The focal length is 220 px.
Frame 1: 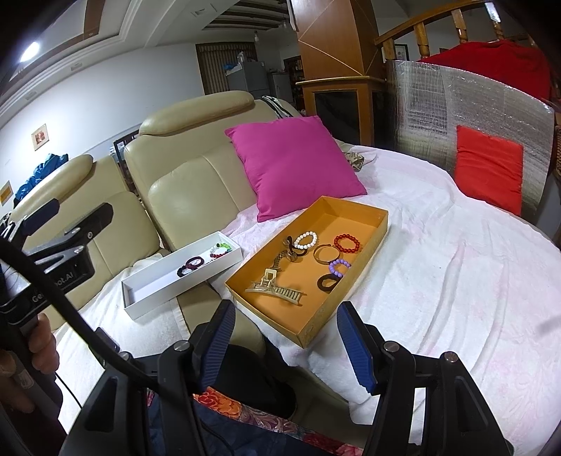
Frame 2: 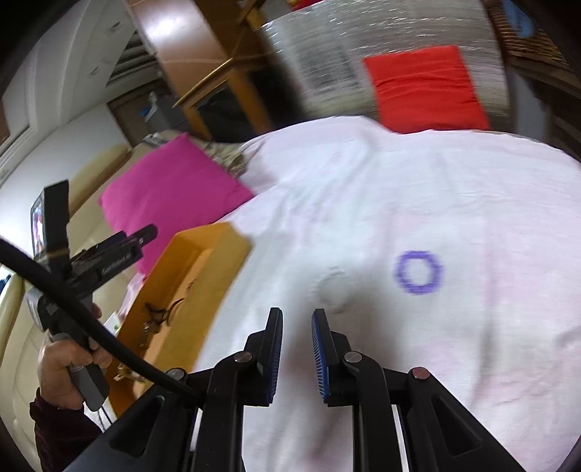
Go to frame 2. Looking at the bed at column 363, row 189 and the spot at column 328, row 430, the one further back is the bed at column 363, row 189.
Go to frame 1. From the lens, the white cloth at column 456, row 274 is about 37.0 cm away.
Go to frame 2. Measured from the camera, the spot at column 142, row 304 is 37.1 cm away.
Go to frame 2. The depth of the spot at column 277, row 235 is 37.4 cm.
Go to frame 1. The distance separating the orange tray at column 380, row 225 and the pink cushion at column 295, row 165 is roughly 33.1 cm.
